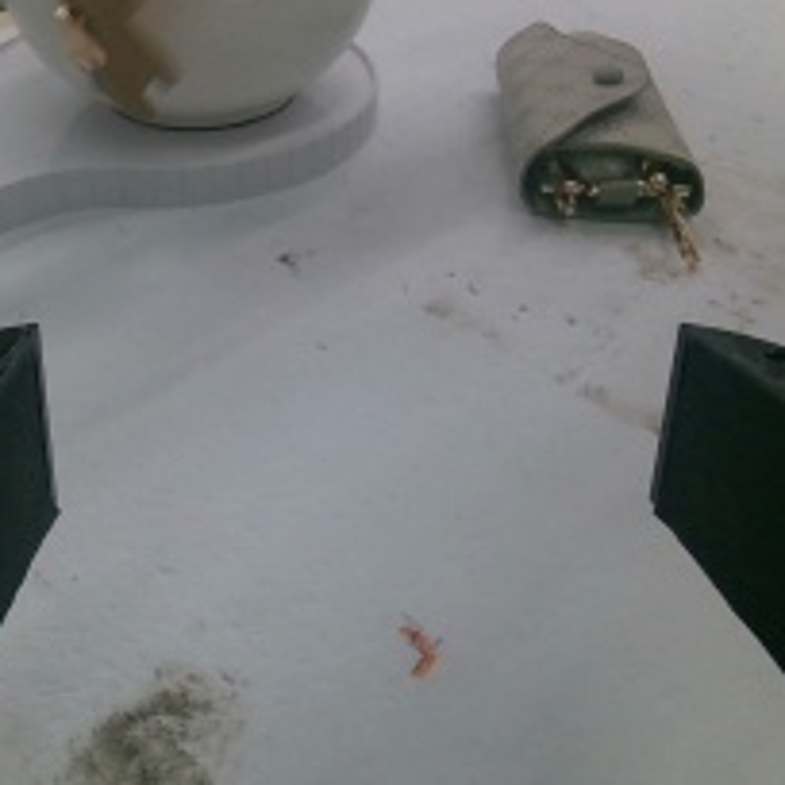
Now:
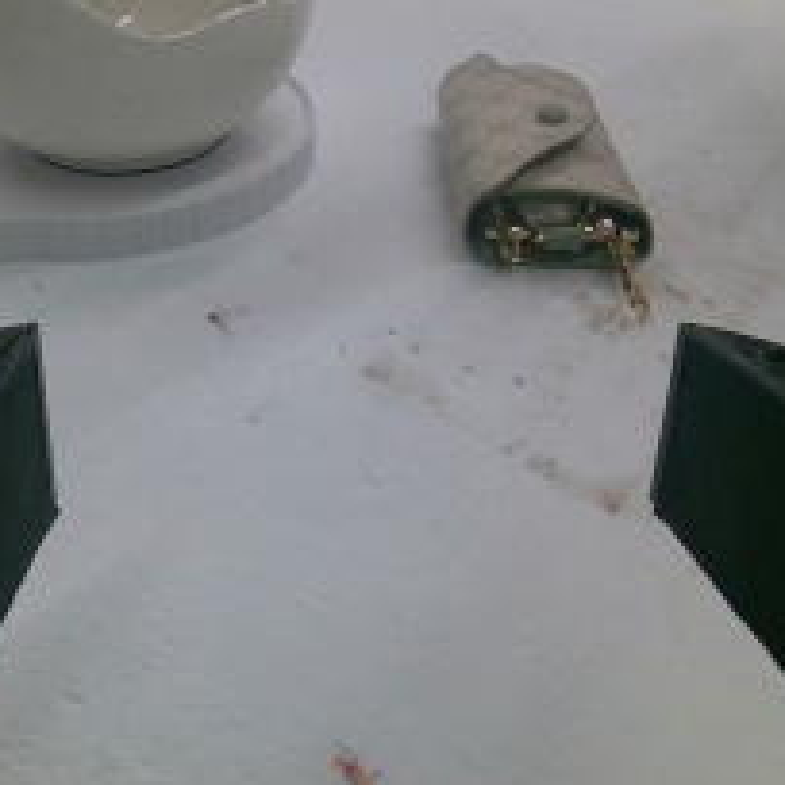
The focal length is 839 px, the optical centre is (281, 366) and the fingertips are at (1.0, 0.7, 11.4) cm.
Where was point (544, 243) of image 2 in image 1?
[598, 197]
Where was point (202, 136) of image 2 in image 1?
[274, 94]
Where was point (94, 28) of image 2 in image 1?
out of view
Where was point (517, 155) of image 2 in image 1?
[573, 113]
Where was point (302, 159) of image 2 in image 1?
[366, 119]
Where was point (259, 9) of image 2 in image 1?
out of view
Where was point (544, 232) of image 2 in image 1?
[598, 186]
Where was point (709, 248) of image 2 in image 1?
[759, 206]
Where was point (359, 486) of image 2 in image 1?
[422, 406]
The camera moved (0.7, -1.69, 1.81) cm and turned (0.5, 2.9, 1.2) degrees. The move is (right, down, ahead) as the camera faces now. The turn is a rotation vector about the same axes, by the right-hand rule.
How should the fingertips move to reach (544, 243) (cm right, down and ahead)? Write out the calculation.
Same point in image 1: (598, 197)
Lens distortion: small
With the camera's turn undone = (598, 197) rotated by (-0.5, -2.9, -1.2) degrees = (546, 201)
Shift in y = 201 - 243 = -42 px
Pixels from centre = 201 - 366 = -165 px
Depth = (focal length * move down - pixels from centre * move ahead) / shift = (839 * (-1.69) - (-165) * 1.81) / (-42) = (-1417.91 - (-298.65)) / (-42) = -1119.26 / (-42) = 26.6 cm
Right of the camera = (x - centre x) * depth / focal length = (544 - 281) * 26.6 / 839 = 8.3 cm
Down from the camera = (y - centre y) * depth / focal length = (243 - 366) * 26.6 / 839 = -3.9 cm
Offset = (right, down, depth) - fingertips = (8.3, -3.9, 26.6) - (1.0, 0.7, 11.4) = (7.3, -4.6, 15.2) cm
Would closing now pinch that exact spot? no
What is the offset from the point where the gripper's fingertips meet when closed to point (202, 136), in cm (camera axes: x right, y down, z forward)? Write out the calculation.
Same point in image 1: (274, 94)
Lens distortion: small
With the camera's turn undone = (274, 94) rotated by (-0.5, -2.9, -1.2) degrees = (226, 102)
Shift in y = 102 - 136 = -34 px
Pixels from centre = 102 - 366 = -264 px
Depth = (focal length * move down - pixels from centre * move ahead) / shift = (839 * (-1.69) - (-264) * 1.81) / (-34) = (-1417.91 - (-477.84)) / (-34) = -940.07 / (-34) = 27.6 cm
Right of the camera = (x - centre x) * depth / focal length = (202 - 281) * 27.6 / 839 = -2.6 cm
Down from the camera = (y - centre y) * depth / focal length = (136 - 366) * 27.6 / 839 = -7.6 cm
Offset = (right, down, depth) - fingertips = (-2.6, -7.6, 27.6) - (1.0, 0.7, 11.4) = (-3.6, -8.3, 16.2) cm
Would closing now pinch that exact spot? no
